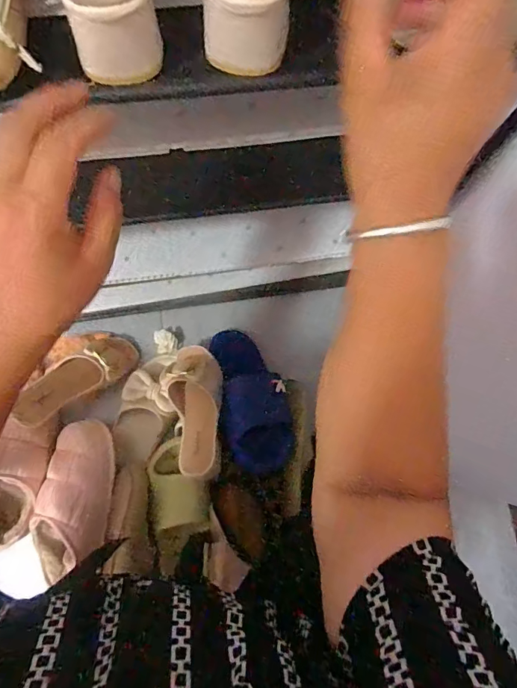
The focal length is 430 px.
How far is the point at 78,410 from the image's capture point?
0.748 metres

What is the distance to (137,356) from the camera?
0.813 m

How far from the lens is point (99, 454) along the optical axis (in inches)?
27.44

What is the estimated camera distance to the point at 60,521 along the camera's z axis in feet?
2.137

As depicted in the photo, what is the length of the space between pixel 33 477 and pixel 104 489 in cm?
13.7

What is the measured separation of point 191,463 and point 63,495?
20.2cm

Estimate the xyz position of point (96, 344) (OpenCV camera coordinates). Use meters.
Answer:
(-0.276, 0.001, 0.734)

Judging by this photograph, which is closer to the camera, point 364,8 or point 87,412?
point 364,8

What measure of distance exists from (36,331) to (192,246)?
395 mm

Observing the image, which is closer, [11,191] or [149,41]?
[11,191]

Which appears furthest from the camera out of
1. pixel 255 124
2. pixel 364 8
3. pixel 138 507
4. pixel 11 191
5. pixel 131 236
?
pixel 138 507

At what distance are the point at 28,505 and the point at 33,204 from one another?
0.648 metres

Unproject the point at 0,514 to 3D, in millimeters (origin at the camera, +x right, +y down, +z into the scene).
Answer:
(-414, 274, 692)

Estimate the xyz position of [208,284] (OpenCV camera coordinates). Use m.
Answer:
(-0.090, -0.108, 0.785)

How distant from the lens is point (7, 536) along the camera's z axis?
2.244ft

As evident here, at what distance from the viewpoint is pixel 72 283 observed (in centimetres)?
25.0

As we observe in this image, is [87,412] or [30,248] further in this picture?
[87,412]

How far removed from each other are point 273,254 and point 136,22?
388 mm

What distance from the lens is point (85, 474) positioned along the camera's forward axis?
0.676m

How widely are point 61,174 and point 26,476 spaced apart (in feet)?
2.081

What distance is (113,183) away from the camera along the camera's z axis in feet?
0.858

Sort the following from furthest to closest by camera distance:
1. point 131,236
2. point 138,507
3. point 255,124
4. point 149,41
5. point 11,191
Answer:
1. point 138,507
2. point 131,236
3. point 255,124
4. point 149,41
5. point 11,191

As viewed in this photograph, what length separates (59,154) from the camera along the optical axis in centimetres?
21.9
